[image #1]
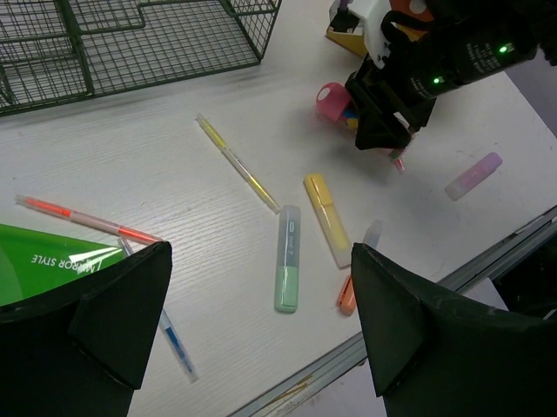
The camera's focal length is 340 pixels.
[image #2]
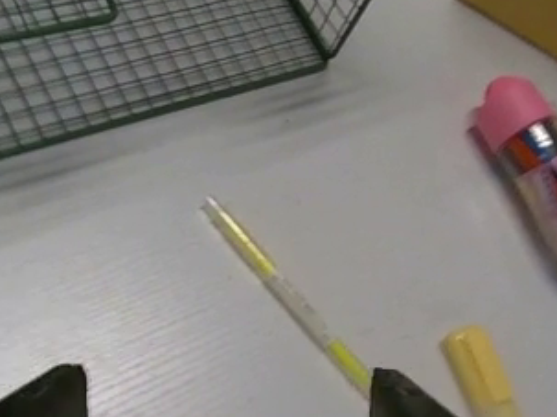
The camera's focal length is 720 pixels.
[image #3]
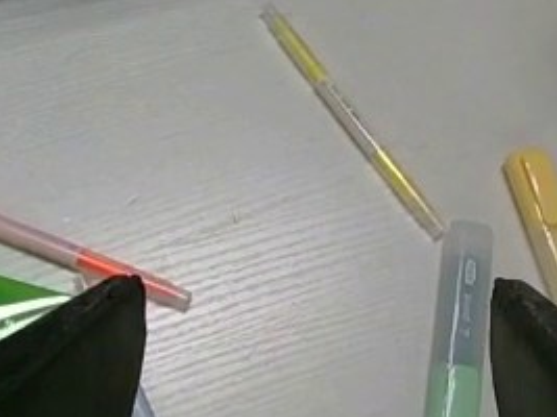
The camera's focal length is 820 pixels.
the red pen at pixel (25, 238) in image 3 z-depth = 375 mm
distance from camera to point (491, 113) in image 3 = 435 mm
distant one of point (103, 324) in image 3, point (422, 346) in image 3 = Point (422, 346) in image 3
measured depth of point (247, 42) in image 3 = 433 mm
